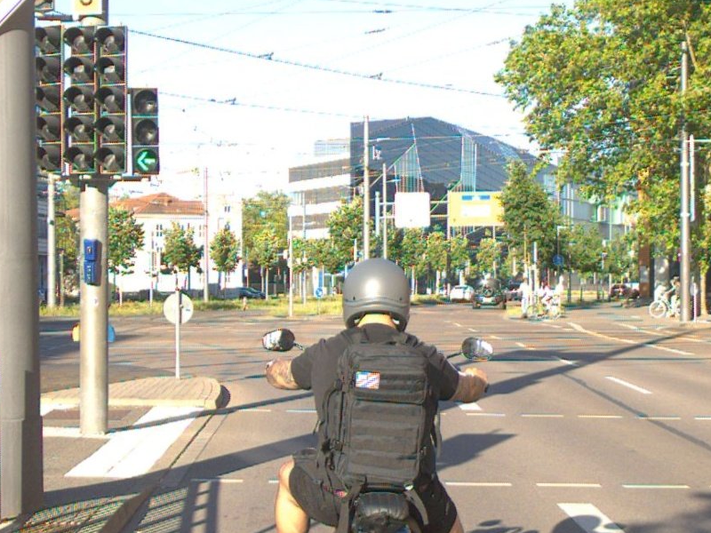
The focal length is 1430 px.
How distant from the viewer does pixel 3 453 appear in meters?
8.32

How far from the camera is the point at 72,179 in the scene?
13854 millimetres

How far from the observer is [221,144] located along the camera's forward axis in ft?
144

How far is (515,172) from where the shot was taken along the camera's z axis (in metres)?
75.1

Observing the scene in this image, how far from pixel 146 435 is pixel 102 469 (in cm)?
259

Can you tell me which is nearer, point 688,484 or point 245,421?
point 688,484

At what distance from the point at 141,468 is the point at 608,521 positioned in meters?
3.96

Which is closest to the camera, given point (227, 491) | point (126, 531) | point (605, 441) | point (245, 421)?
point (126, 531)

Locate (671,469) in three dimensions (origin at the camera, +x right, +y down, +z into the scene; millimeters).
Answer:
(2641, 1616, 11967)

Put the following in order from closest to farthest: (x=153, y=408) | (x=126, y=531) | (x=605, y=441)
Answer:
1. (x=126, y=531)
2. (x=605, y=441)
3. (x=153, y=408)

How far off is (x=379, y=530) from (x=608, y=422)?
11801 mm

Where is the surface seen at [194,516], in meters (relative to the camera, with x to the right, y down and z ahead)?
(-1.04, 1.54, 9.24)

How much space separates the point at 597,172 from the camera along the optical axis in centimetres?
6974

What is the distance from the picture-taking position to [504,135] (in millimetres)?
43206

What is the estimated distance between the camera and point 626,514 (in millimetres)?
9720

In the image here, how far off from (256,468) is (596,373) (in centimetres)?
1353

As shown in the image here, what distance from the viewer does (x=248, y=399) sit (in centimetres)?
1835

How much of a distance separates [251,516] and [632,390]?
12039mm

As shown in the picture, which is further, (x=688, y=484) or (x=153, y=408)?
(x=153, y=408)

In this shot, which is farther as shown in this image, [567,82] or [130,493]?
[567,82]

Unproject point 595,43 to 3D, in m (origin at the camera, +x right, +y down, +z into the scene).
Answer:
(10.42, -9.20, 62.26)

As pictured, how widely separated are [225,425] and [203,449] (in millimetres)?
2048

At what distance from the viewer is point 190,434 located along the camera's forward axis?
13980 millimetres
